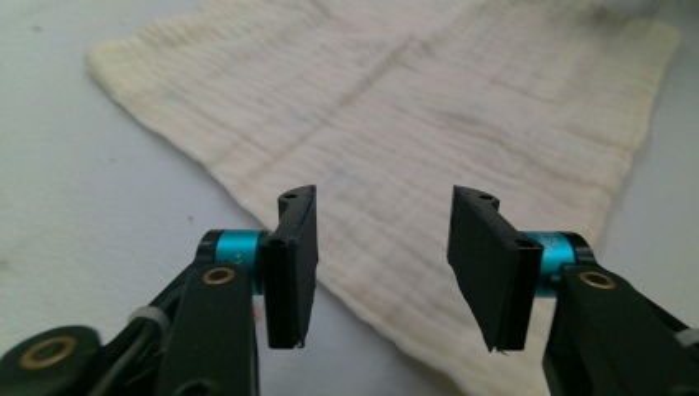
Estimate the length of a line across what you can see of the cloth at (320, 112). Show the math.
True span ≈ 29.1 cm
Opposite edges: (129, 38), (603, 223)
Apparent span = √((603 − 129)² + (223 − 38)²) = 509 px
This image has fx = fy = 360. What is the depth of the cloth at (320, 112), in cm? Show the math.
Depth = focal length × true span / apparent span = 360 × 29.1 / 509 = 20.6 cm
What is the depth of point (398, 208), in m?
0.158
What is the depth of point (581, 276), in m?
0.069
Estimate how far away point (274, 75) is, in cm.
21.3
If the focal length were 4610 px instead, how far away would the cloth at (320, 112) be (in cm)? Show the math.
Depth = focal length × true span / apparent span = 4610 × 29.1 / 509 = 263.6 cm
